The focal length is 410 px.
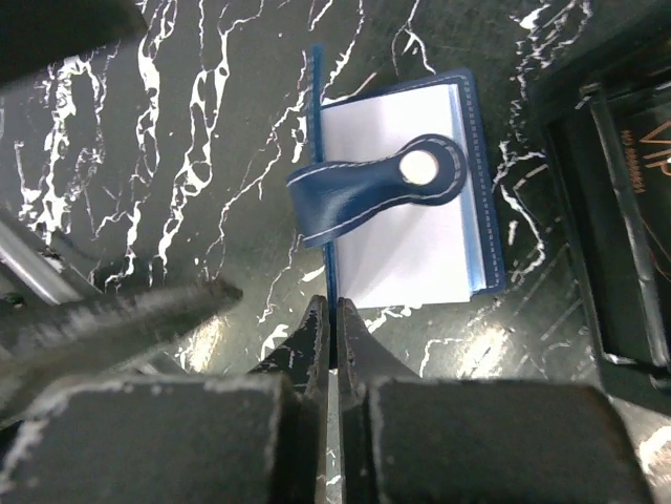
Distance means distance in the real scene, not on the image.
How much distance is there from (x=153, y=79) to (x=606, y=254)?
27.8 cm

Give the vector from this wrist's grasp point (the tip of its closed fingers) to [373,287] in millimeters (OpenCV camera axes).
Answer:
(18, -4, 51)

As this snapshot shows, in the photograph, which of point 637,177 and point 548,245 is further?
point 548,245

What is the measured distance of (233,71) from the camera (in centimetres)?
24.2

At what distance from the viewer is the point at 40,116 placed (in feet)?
1.083

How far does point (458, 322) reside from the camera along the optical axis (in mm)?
205

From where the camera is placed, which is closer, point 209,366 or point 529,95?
point 529,95

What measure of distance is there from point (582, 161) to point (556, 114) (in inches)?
0.73

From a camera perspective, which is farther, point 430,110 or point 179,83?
point 179,83

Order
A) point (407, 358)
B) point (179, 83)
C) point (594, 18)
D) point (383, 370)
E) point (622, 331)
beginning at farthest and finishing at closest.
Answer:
1. point (179, 83)
2. point (407, 358)
3. point (594, 18)
4. point (622, 331)
5. point (383, 370)

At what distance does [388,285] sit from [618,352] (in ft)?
0.310

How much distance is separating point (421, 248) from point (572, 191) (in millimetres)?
66

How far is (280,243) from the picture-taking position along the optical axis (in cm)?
24.5

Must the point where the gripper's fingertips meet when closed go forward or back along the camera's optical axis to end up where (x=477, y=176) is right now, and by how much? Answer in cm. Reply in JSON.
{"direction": "forward", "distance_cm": 3.2}

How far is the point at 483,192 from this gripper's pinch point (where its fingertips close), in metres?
0.087

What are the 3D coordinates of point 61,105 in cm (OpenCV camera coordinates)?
(-21.7, -11.7, 31.6)

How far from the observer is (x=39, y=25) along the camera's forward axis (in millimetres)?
96

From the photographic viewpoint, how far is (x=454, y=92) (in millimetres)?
179

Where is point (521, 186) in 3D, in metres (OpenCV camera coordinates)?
(0.082, -0.031, 0.183)

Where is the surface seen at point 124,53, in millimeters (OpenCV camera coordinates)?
(-148, -139, 279)

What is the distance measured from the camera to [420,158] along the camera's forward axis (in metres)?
0.106

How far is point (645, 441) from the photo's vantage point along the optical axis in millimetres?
177

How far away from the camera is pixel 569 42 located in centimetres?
16.8

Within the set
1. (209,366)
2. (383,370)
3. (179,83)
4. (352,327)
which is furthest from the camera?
(209,366)

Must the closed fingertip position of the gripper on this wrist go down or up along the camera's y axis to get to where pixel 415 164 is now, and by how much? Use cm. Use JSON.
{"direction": "up", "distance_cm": 4.3}

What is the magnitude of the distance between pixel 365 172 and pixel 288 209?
133mm

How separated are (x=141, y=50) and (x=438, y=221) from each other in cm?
23.2
